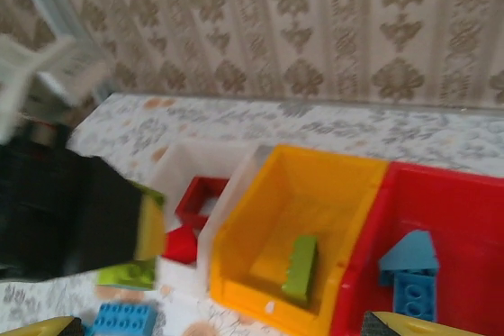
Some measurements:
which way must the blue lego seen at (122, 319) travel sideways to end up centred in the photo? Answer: right
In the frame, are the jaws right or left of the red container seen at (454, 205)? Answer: left
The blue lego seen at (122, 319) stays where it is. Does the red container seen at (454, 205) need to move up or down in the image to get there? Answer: down
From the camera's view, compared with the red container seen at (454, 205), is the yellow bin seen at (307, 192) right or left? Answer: left
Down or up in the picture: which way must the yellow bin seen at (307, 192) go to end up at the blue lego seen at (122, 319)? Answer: down
